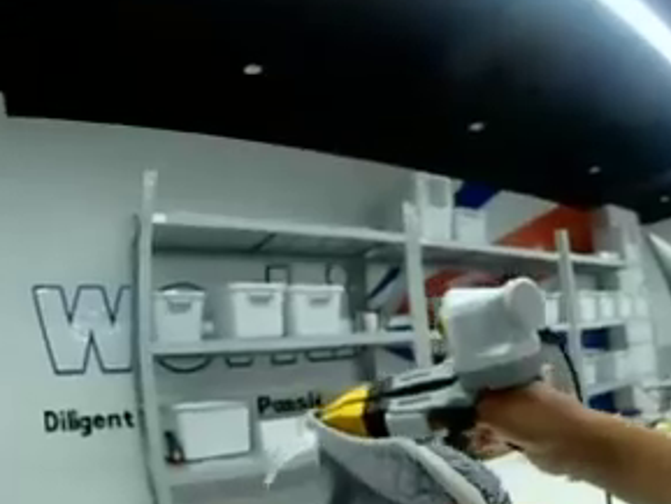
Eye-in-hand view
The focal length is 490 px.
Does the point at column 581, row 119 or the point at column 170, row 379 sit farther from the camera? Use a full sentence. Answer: Out of the point at column 581, row 119 and the point at column 170, row 379, the one further from the camera is the point at column 581, row 119.
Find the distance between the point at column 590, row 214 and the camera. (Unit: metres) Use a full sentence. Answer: The z-distance from the camera to the point at column 590, row 214 is 4.92 metres.
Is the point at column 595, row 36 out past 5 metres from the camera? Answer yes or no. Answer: No
